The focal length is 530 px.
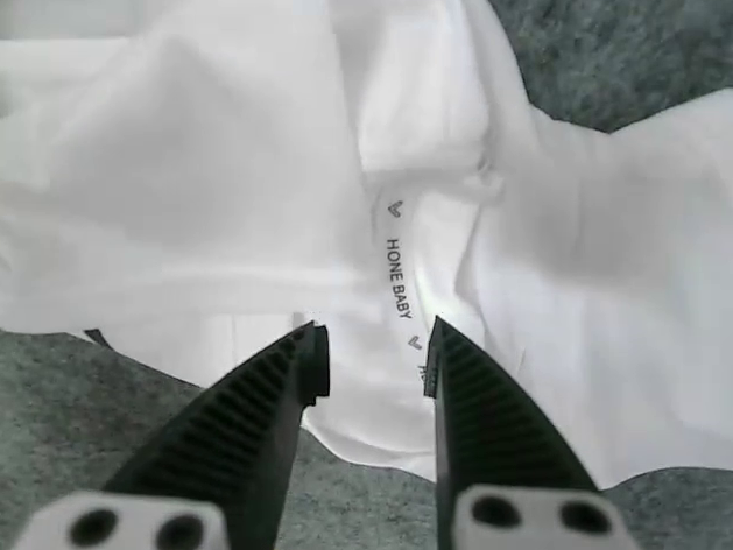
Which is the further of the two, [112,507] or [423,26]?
[423,26]

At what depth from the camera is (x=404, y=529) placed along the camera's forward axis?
0.23m

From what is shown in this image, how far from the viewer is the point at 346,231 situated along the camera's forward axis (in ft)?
0.47

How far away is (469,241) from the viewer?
14.7 centimetres

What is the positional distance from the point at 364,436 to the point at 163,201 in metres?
0.10

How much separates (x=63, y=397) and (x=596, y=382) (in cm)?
18.7

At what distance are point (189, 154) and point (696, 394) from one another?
17.6cm

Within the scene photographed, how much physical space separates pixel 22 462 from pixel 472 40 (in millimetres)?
229

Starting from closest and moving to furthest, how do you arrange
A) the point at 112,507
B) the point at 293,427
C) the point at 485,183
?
1. the point at 112,507
2. the point at 293,427
3. the point at 485,183

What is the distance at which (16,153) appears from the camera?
0.14m

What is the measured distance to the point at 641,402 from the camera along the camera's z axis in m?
0.18

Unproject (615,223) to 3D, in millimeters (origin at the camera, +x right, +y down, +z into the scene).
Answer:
(67, -14, 143)

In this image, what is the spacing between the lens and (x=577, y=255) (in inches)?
5.88

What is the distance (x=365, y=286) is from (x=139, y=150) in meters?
0.07

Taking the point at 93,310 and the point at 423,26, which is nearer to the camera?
the point at 423,26

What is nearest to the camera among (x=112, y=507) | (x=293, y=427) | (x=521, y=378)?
(x=112, y=507)

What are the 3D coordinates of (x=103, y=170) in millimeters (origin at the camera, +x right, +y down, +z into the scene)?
(-68, -27, 135)

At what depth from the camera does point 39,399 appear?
7.61 inches

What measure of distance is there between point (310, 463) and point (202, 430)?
121mm

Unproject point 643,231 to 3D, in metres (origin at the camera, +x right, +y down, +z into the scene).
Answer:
(0.075, -0.012, 0.144)

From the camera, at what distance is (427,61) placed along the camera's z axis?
0.393 ft

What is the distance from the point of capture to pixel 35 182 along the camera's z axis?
0.452 ft

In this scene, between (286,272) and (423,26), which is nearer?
(423,26)
